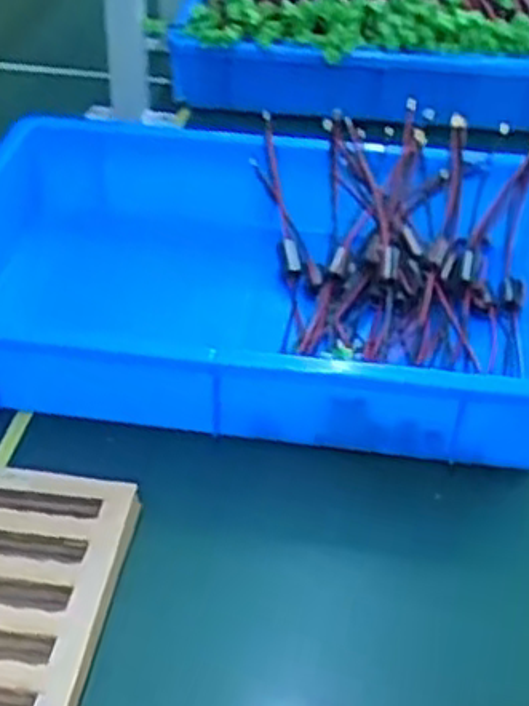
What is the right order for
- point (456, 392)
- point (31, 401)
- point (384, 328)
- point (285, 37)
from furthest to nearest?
1. point (285, 37)
2. point (384, 328)
3. point (31, 401)
4. point (456, 392)

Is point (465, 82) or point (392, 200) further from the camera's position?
point (465, 82)

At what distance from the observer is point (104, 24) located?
0.87m

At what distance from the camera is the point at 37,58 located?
38.89 inches

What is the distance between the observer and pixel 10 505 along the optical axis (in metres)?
0.52

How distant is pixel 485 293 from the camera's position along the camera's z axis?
69.3 centimetres

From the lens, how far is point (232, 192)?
0.75 m

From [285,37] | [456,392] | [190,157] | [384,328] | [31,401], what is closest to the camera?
[456,392]

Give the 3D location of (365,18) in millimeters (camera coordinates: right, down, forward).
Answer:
(89, -296, 849)

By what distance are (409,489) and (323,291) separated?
177 mm

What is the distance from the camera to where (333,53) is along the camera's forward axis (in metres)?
0.84

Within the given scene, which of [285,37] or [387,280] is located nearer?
[387,280]

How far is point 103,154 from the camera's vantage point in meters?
0.75

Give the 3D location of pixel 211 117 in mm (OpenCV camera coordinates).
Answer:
(-53, -232, 934)

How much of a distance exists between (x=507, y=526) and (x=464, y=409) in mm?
75

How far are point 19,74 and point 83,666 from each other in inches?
27.57

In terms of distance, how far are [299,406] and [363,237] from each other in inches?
9.16

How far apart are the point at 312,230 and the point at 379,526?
11.31 inches

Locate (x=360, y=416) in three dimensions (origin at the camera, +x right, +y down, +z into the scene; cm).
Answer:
(5.8, 3.9, 56.7)

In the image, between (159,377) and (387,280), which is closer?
(159,377)

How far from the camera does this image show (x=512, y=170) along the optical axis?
0.72 m

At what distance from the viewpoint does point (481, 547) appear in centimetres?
54.9

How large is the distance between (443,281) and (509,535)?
21.6cm
